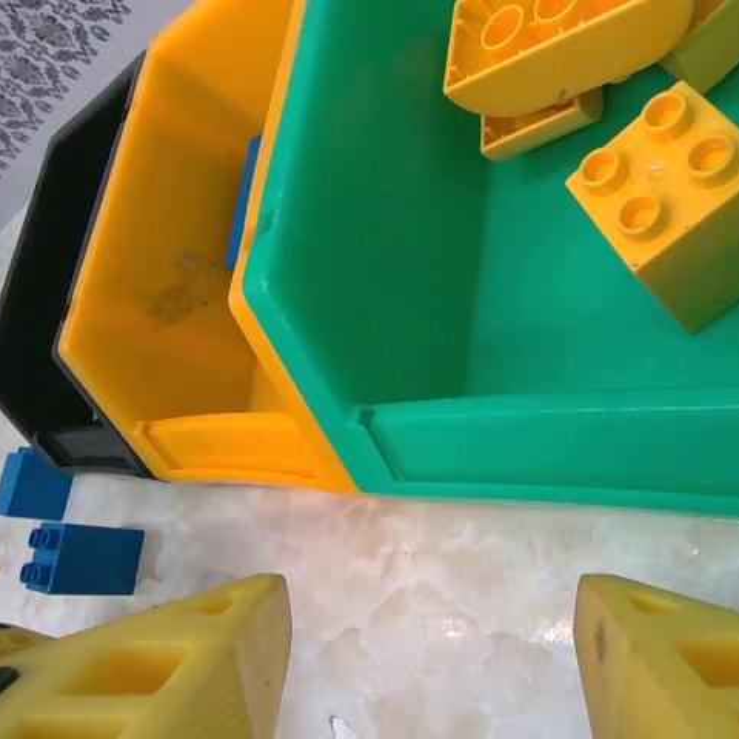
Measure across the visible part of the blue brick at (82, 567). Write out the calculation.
True size ≈ 3.1 cm
Edge pixels: (82, 525), (82, 593)
Size in pixels = 593 − 525 = 68 px
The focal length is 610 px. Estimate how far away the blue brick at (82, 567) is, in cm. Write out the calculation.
Distance = focal length × true size / size in pixels = 610 × 3.1 / 68 = 27.8 cm
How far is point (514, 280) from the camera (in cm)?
18.7
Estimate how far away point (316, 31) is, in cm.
15.4
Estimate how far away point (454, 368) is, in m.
0.18
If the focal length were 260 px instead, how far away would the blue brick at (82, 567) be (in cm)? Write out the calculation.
Distance = focal length × true size / size in pixels = 260 × 3.1 / 68 = 11.9 cm
